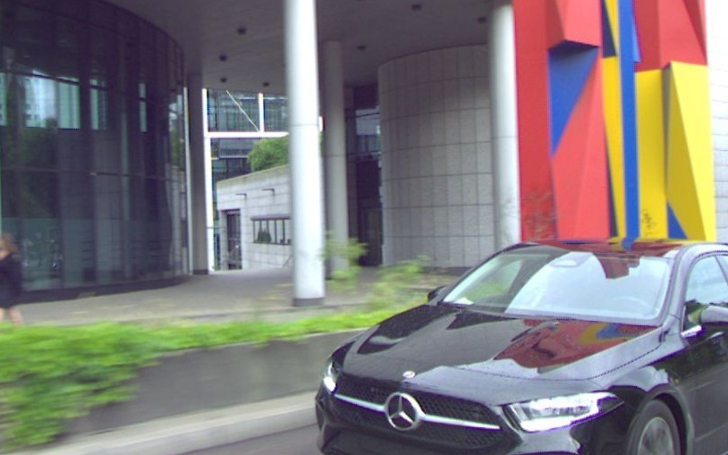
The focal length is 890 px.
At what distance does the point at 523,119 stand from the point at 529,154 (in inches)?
21.7

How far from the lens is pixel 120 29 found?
21609 millimetres

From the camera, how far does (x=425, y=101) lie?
103 feet

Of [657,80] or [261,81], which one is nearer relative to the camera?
[657,80]

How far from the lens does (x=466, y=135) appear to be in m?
30.8

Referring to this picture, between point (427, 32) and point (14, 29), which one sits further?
point (427, 32)

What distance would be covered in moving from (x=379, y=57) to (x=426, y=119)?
9.93 feet

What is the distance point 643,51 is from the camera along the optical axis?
712 inches

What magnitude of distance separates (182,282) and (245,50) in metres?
8.31

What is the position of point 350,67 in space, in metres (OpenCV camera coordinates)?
(-0.58, -5.82, 34.12)

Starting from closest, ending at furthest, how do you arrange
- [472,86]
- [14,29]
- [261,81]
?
1. [14,29]
2. [472,86]
3. [261,81]

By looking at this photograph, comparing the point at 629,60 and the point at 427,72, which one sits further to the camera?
the point at 427,72

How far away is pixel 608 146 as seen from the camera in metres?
15.0

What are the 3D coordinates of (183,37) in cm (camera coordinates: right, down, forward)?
(-545, -558, 2660)

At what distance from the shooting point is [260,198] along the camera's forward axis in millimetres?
48583

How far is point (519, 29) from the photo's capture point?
15372mm

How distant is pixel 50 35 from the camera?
18.8 metres

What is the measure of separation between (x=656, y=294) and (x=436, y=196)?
2490 centimetres

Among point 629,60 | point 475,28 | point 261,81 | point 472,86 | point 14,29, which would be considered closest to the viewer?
point 629,60

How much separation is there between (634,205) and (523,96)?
270cm

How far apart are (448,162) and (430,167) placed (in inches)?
26.7

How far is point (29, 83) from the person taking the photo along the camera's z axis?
18203 millimetres

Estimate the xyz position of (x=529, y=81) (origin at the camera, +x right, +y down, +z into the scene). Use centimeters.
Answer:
(258, -227, 1528)
